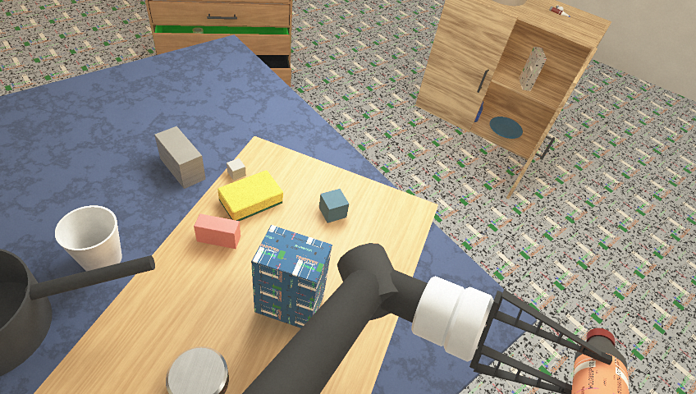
Q: Where along the depth axis is the sponge at <250, 195>, counting from the camera? Tell me briefly.
A: The depth is 34.9 inches.
Q: If I drew a straight line from the surface at <78, 259> to the cube at <235, 169>, how long would it be? Tell me briefly.
A: The distance is about 12.8 inches.
Q: Is it the cube at <235, 169> or the cup at <89, 234> that's farther from the camera? Tell me briefly.
A: My answer is the cube.
Q: The surface at <549, 368> — depth? Tell me briefly.
A: 62.4 inches or so.
Q: Compute the depth of the surface at <171, 124> in camera coordinates. Tell me briefly.
A: It's 41.0 inches away.
Q: Would you say the surface at <459, 78> or the surface at <78, 259> is farther from the camera? Tell me briefly.
A: The surface at <459, 78>.
Q: closer one? the surface at <324, 347> / the surface at <222, 203>
Tell me briefly.
A: The surface at <324, 347> is in front.
